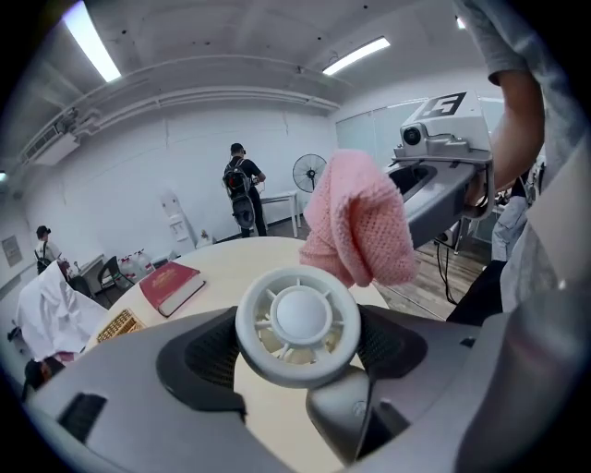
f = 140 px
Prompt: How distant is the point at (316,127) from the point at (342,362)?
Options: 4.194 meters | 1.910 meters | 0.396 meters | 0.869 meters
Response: 4.194 meters

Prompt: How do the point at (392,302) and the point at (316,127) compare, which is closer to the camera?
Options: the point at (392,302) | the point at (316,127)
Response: the point at (392,302)

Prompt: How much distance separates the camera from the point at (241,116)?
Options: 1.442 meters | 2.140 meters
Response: 2.140 meters

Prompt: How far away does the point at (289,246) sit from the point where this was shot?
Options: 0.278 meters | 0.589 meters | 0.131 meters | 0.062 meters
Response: 0.589 meters

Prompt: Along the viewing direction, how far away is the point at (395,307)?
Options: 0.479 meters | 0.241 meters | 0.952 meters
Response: 0.952 meters

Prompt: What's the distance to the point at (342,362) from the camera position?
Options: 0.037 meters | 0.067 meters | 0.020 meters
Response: 0.067 meters

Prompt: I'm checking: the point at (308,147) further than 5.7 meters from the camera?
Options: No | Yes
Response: No

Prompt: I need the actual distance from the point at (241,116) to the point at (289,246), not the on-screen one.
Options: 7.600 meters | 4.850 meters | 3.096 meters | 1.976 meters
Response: 3.096 meters

